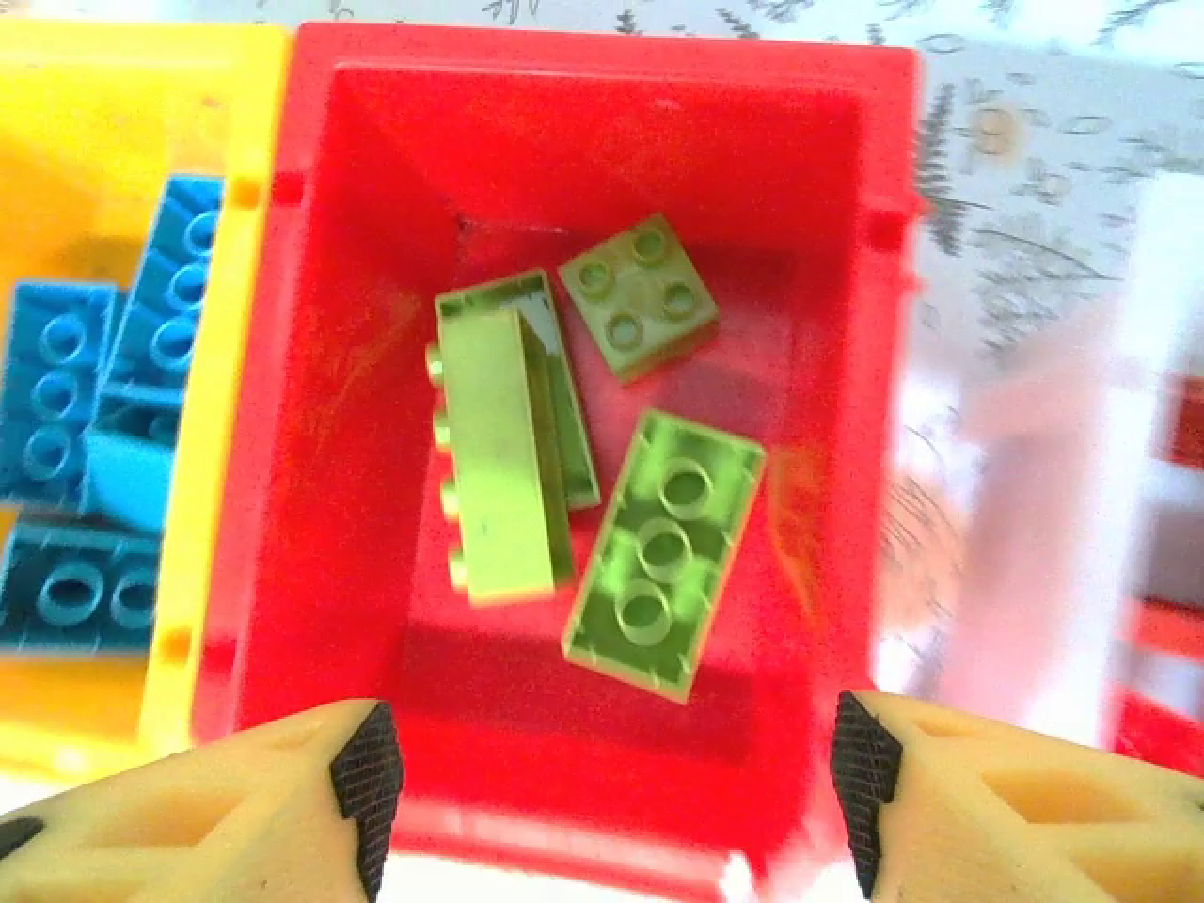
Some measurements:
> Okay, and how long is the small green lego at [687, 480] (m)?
0.06 m
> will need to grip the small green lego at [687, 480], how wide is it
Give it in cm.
3 cm
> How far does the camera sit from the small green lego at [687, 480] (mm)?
183 mm
